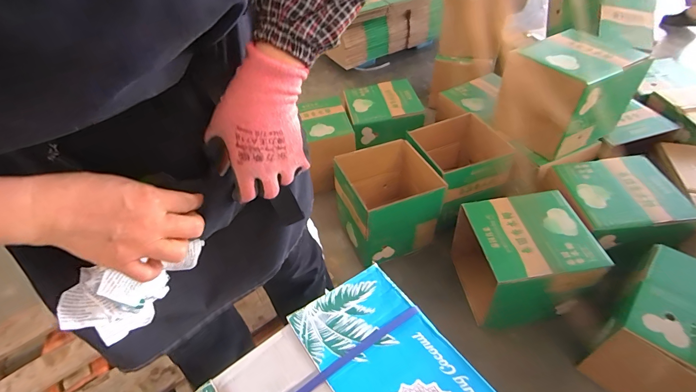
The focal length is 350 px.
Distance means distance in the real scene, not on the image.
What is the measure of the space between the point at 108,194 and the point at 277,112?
0.158 metres

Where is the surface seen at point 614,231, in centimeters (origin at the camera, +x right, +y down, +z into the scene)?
(71.1, 9.4, 92.9)

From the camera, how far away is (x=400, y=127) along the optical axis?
134.0cm

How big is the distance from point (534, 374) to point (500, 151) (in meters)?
0.702

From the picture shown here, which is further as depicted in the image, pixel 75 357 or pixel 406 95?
pixel 406 95

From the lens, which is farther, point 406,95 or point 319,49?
point 406,95

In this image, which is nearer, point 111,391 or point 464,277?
point 111,391

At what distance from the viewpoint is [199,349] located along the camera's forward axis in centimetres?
63.8

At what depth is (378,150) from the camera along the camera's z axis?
1.333 metres

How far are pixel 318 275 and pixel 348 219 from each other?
1.629ft

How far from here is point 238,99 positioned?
0.312m

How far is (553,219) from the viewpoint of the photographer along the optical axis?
0.961 m

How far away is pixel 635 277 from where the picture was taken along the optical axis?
0.849m

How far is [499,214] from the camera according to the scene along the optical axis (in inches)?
39.13

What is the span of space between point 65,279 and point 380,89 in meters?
1.307

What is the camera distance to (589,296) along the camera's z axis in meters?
0.946

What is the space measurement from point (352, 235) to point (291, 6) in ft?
3.177

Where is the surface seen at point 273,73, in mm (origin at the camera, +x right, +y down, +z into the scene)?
(-65, -107, 305)

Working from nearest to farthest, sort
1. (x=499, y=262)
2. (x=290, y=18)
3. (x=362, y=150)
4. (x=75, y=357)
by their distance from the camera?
(x=290, y=18) → (x=499, y=262) → (x=75, y=357) → (x=362, y=150)

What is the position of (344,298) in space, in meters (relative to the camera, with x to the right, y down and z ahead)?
(-0.005, 0.152, 0.517)

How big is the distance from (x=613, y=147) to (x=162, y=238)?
4.318 feet

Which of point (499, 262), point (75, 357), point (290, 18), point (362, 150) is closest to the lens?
point (290, 18)

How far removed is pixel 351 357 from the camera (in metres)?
0.459
